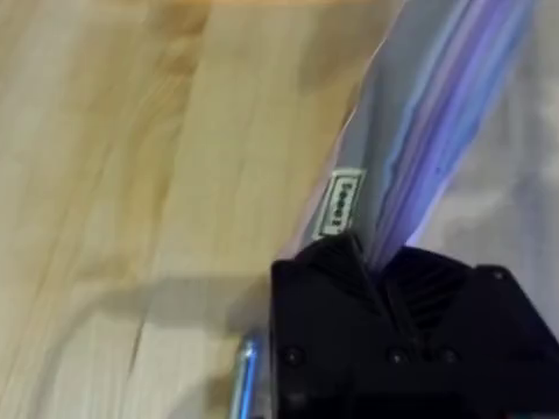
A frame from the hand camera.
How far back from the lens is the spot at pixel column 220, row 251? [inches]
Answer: 10.4 inches
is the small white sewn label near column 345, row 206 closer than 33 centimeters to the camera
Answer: yes
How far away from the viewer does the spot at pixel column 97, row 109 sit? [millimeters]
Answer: 291 millimeters
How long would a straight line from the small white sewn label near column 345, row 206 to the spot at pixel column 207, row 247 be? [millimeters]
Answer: 124 millimeters
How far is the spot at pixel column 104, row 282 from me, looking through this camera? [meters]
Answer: 0.255 meters
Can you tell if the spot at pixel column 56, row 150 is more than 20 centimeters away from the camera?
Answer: yes
